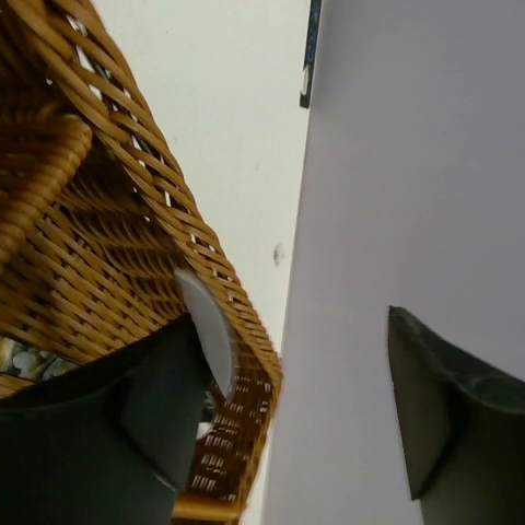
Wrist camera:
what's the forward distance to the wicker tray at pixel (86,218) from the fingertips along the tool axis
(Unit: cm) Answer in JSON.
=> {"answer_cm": 4.1}
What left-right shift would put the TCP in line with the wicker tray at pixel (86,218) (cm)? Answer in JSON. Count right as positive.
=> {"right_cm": -8.6}
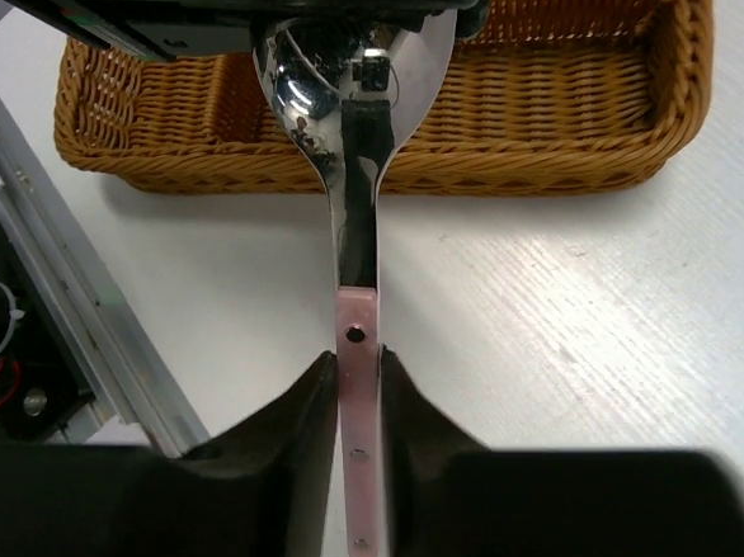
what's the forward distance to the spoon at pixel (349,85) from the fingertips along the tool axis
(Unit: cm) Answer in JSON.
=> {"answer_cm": 2.8}
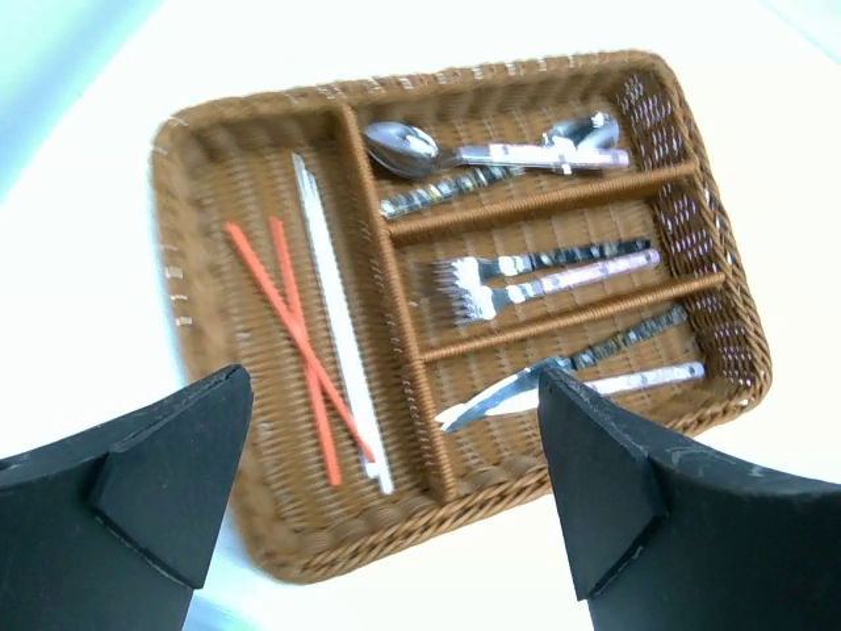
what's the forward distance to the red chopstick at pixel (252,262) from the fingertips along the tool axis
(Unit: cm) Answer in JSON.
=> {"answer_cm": 16.9}
